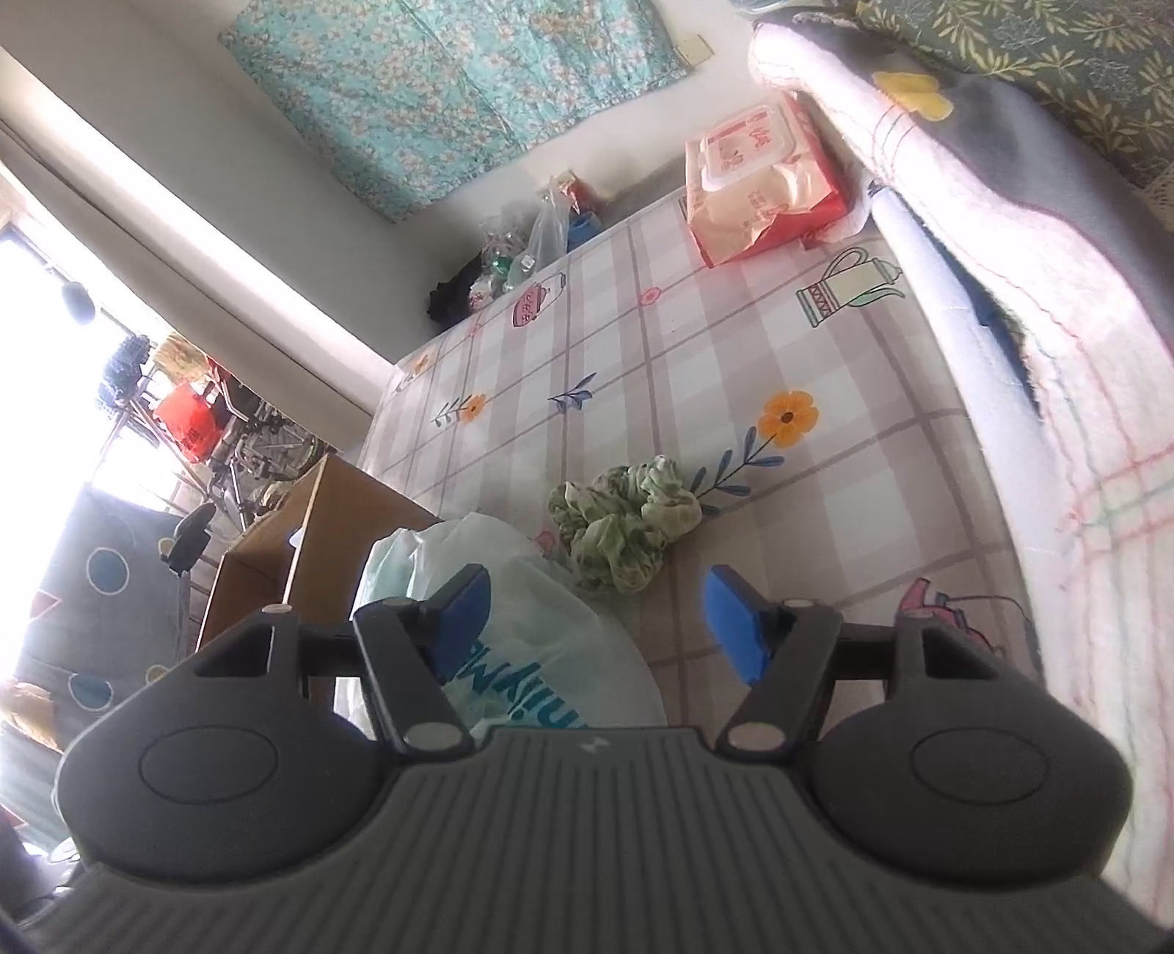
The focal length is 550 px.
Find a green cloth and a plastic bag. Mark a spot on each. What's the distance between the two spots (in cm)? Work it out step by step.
Green cloth: at (617, 525), depth ≈ 28.1 cm
Plastic bag: at (552, 660), depth ≈ 22.9 cm
Difference across the image ≈ 6.2 cm
Depth difference = 28.1 − 22.9 = 5.2 cm
Distance = √(difference across the image² + depth difference²) = √(6.2² + 5.2²) = 8.1 cm
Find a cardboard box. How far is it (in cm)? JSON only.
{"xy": [344, 508], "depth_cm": 39.9}
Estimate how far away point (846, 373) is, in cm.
27.7
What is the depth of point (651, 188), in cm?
167.7
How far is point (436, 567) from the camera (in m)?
0.265
